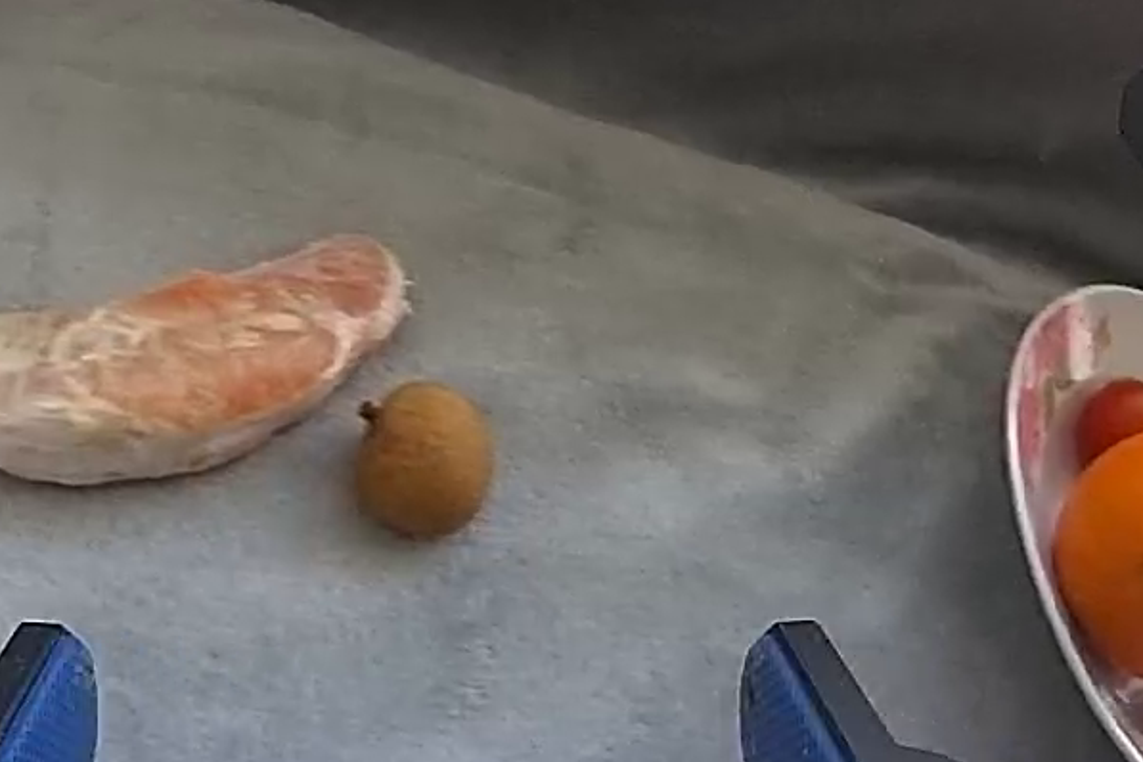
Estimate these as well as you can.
If a laser pointer's dot moved from the peeled citrus segment at (157, 360) to the small brown longan at (425, 456) on a screen displaying this picture, would it travel left or right?
Right

Putting the small brown longan at (425, 456) and the peeled citrus segment at (157, 360) in a lunchbox without changing their sideways order in the image, on which side does the peeled citrus segment at (157, 360) end up: right or left?
Left

